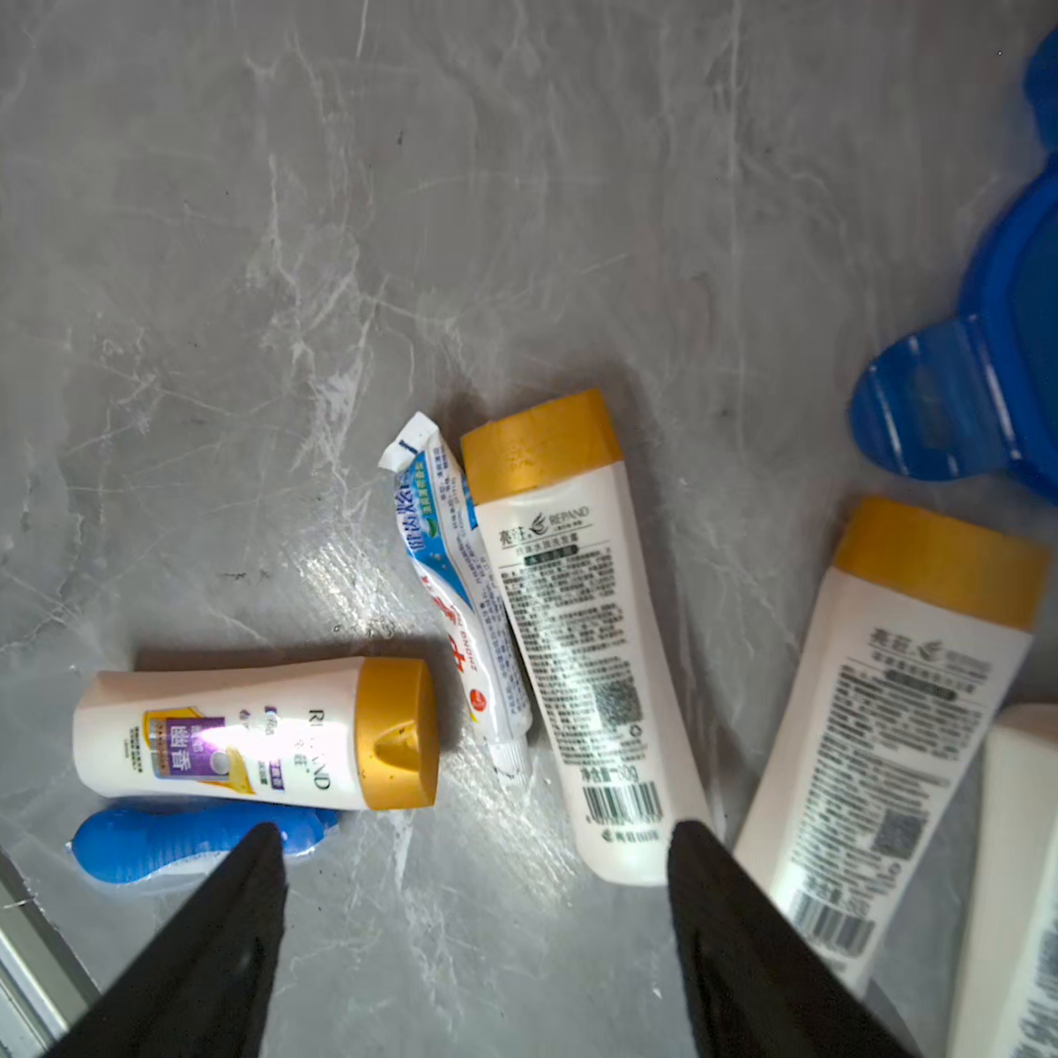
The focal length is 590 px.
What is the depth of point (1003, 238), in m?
0.131
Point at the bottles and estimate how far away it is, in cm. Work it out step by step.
Position in the image: (574, 641)
Edge pixels: (530, 408), (647, 886)
Apparent span = √((647 − 530)² + (886 − 408)²) = 492 px
True span ≈ 11.8 cm
Depth = focal length × true span / apparent span = 590 × 11.8 / 492 = 14.2 cm
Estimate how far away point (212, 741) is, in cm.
18.0
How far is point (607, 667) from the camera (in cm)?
14.7
